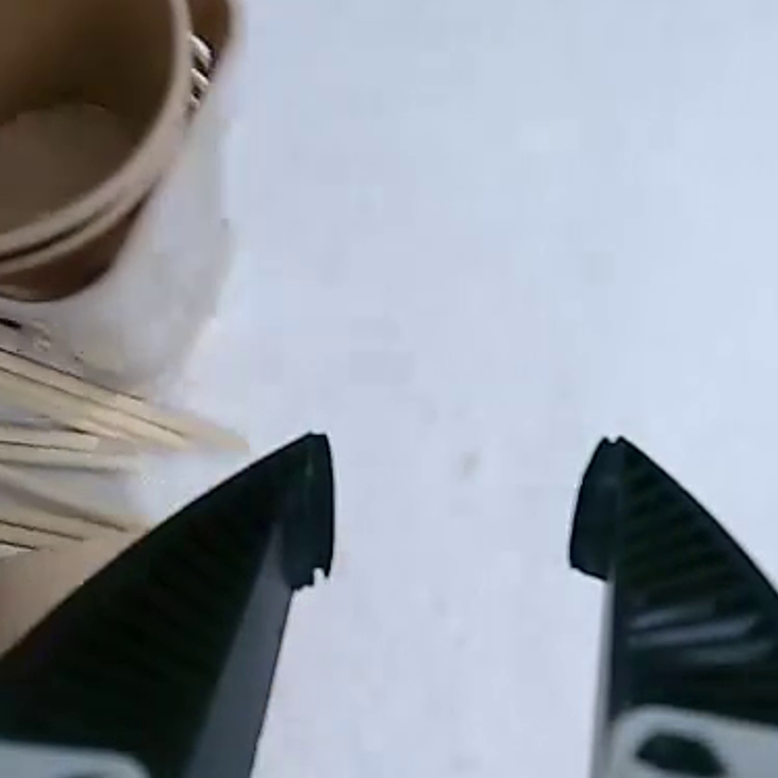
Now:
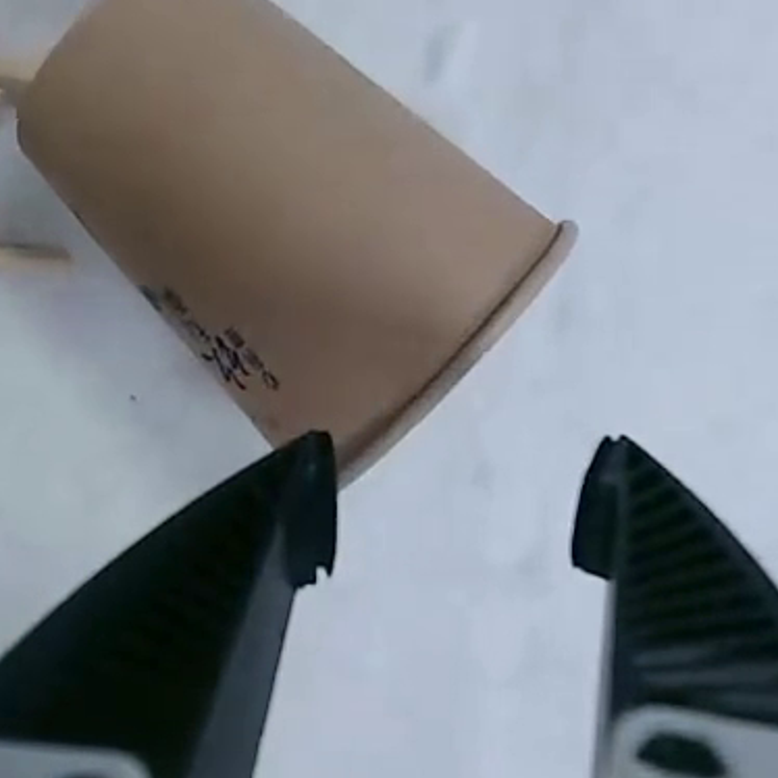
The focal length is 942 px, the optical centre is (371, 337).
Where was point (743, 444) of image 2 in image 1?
hidden
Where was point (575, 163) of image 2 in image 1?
[540, 551]
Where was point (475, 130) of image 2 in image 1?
[480, 518]
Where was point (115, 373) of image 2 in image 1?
hidden
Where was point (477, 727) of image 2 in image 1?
out of view
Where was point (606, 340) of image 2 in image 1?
[548, 677]
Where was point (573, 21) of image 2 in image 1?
[548, 462]
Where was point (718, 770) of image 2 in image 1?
on the gripper
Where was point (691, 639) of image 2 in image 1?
on the gripper
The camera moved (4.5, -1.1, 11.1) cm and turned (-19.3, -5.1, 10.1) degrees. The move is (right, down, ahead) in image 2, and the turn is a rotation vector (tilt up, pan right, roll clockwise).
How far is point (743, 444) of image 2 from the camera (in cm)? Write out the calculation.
Match in image 1: hidden, so can't triangulate
Depth ≈ 23.1 cm
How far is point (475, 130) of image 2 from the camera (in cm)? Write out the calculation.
Match in image 1: (480, 518)
Lens distortion: small
With the camera's turn undone = (480, 518) rotated by (19.3, 5.1, -10.1) degrees = (568, 169)
Disparity in x = 568 - 475 = 93 px
Pixels from centre = 568 - 371 = 197 px
Depth = (focal length × move right - pixels from centre × move ahead) / disparity = (942 × 4.5 - 197 × 11.1) / 93 = (4239 - 2186.7) / 93 = 2052.3 / 93 = 22.1 cm
